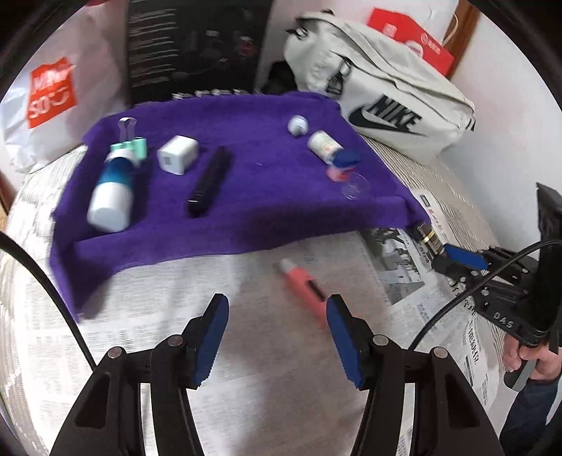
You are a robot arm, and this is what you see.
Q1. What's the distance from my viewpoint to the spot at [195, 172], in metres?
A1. around 0.195 m

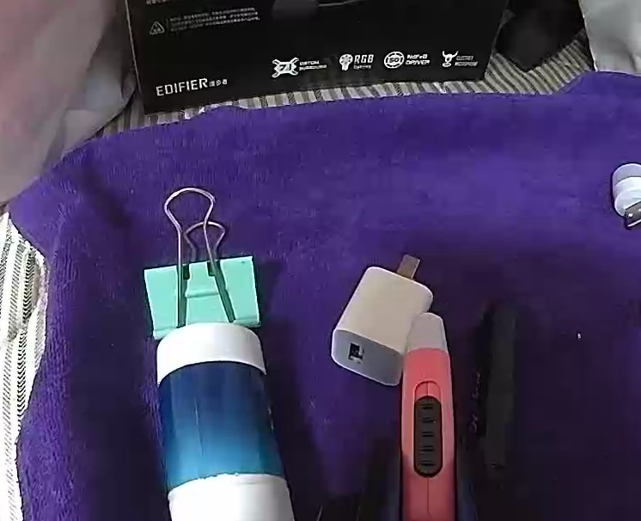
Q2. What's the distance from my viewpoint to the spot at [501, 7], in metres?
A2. around 0.271 m

